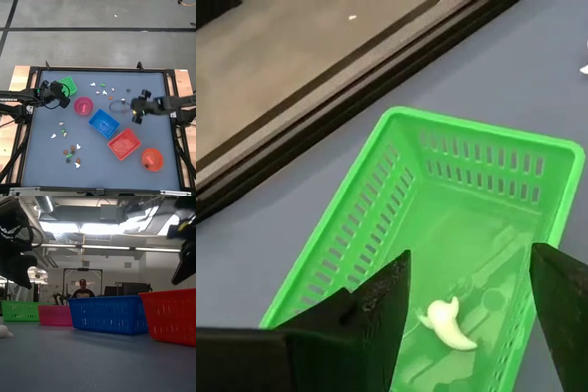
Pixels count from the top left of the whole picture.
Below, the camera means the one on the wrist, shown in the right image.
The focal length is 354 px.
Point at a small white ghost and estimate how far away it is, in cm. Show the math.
Pixel: (446, 324)
Edges: (432, 303), (476, 347)
Size in pixels = sqrt((476 - 432)**2 + (347 - 303)**2) = 62 px
True size ~ 3.2 cm
Distance = focal length * true size / size in pixels = 354 * 3.2 / 62 = 18.3 cm
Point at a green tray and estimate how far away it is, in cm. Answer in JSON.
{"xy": [404, 173], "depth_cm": 23.0}
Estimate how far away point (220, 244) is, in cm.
26.5
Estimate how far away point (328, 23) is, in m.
1.779
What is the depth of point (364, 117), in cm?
29.1
